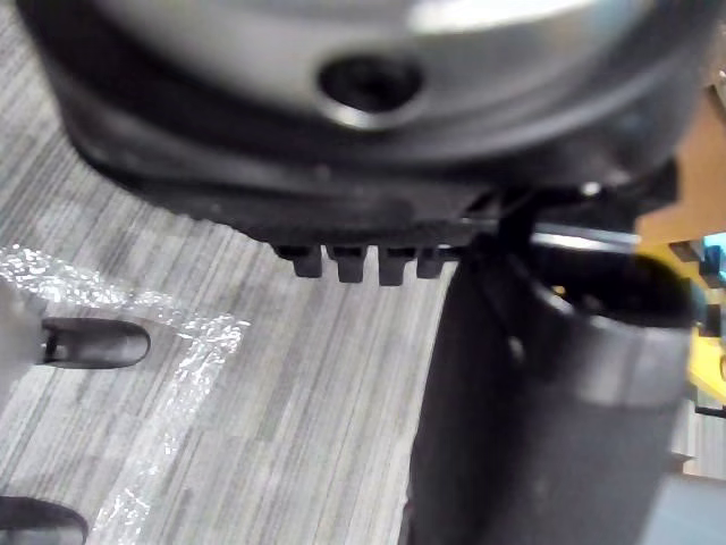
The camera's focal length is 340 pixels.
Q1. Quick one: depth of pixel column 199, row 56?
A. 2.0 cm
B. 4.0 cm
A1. B

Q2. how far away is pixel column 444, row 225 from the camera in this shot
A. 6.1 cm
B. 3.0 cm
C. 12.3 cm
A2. A

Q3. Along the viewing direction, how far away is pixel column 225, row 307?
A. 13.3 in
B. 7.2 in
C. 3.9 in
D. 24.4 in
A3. D

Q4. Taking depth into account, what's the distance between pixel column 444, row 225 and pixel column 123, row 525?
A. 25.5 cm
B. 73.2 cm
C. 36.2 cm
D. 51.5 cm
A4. B

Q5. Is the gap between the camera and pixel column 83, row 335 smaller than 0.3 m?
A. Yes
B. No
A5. B

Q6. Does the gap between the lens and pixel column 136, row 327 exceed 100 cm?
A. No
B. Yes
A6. A

